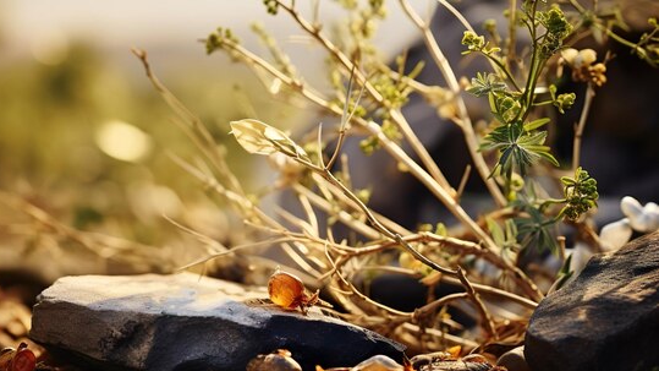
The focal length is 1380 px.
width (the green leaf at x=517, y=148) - 0.033 metres.
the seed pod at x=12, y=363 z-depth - 0.653 metres.
